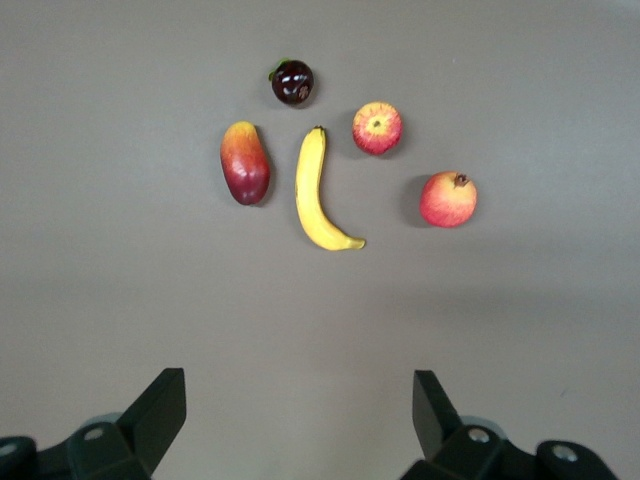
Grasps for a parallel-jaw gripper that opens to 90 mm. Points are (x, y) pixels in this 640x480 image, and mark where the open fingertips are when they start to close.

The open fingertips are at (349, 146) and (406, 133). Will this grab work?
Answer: Yes

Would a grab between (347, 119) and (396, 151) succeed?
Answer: Yes

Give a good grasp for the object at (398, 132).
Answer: [[346, 121], [404, 141]]

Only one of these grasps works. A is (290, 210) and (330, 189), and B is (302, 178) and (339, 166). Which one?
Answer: A

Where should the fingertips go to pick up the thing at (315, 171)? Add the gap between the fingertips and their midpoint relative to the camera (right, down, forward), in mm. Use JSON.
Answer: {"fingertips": [[291, 206], [327, 193]], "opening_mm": 59, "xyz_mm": [-20, -68, 593]}

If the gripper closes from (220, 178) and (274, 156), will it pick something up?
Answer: Yes

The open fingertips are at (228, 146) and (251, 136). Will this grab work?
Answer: No

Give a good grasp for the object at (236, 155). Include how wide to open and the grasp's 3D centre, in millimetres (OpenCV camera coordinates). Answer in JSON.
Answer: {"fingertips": [[220, 174], [272, 155]], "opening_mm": 86, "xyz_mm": [-115, -119, 580]}

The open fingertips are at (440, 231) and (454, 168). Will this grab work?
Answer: Yes

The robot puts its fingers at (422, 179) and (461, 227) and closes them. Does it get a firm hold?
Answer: Yes

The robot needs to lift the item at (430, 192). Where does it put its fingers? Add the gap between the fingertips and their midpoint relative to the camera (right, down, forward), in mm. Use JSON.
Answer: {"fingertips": [[442, 231], [451, 167]], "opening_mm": 90, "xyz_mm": [174, -63, 545]}

